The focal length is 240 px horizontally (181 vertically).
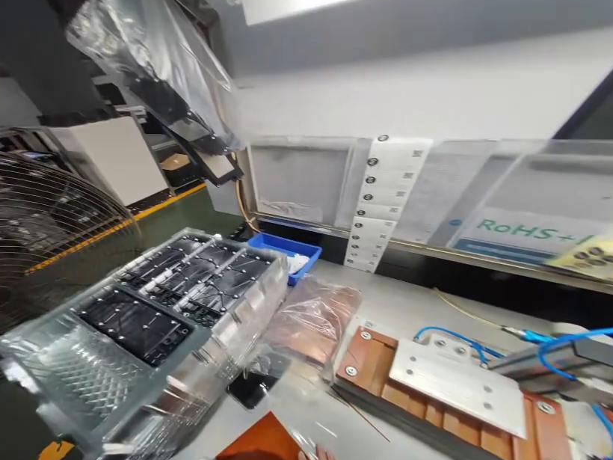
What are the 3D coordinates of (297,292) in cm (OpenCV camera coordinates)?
(-2.6, 22.6, 63.6)

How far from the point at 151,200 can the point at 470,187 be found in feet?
9.234

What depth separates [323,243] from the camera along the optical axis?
7.389ft

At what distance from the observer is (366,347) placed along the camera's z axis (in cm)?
48.6

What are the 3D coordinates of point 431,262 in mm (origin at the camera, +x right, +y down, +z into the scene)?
(720, 263, 1599)

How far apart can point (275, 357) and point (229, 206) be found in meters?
0.606

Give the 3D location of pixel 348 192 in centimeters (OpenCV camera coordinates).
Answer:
(9.1, -11.4, 60.0)

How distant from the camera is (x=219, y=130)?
40.2 centimetres

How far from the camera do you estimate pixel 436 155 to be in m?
0.483

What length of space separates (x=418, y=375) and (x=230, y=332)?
331 mm

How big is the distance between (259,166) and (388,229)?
0.385m

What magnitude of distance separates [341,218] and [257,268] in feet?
0.952

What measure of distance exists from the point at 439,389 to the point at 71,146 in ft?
8.512

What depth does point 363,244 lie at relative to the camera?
0.688m

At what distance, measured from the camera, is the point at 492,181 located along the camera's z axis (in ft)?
1.590

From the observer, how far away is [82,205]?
1743 mm

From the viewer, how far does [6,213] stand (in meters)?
1.396

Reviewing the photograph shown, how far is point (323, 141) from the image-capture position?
51.9 cm
